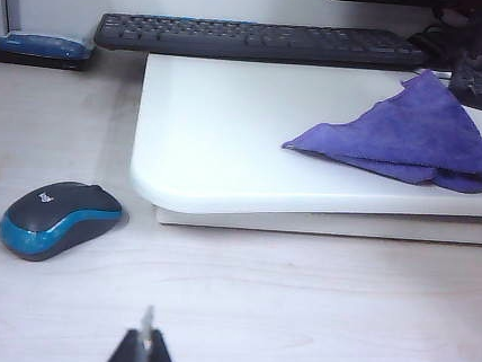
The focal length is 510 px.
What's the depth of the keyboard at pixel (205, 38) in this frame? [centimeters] About 68 cm
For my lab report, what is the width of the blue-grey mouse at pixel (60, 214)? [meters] About 0.05 m
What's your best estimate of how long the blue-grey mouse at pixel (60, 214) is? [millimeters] About 88 mm
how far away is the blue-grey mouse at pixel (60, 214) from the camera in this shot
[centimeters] About 37 cm
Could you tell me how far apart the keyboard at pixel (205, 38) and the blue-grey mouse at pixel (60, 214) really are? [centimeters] About 38 cm
